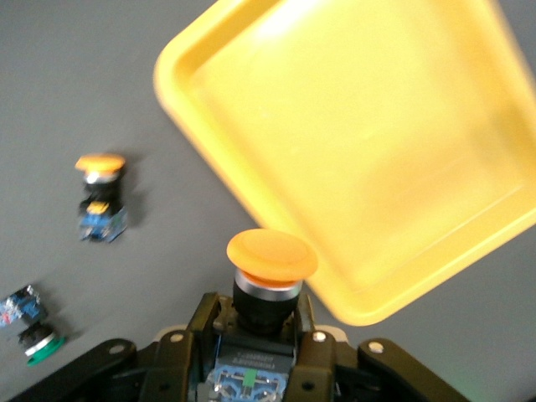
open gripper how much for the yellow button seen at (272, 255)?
~38 mm

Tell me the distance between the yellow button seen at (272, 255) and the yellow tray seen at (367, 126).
~221 mm

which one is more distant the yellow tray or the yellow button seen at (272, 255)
The yellow tray

